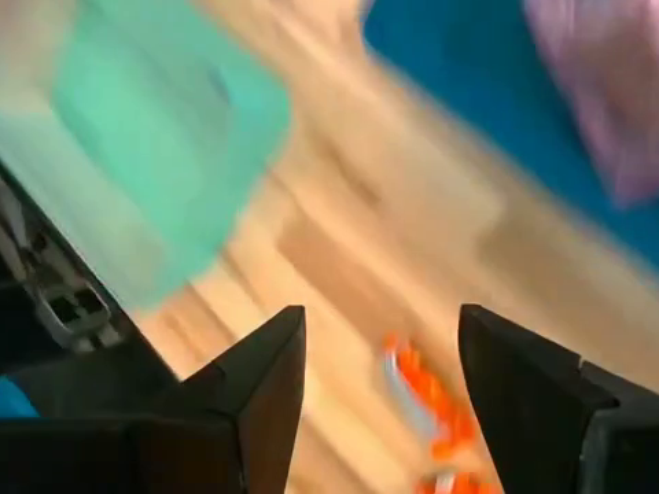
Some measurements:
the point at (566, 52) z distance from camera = 20cm.
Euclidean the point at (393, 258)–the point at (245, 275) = 13cm.
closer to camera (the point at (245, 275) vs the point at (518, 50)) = The point at (518, 50).
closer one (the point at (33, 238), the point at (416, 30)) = The point at (416, 30).
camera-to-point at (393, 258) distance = 28cm.
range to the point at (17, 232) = 218cm.
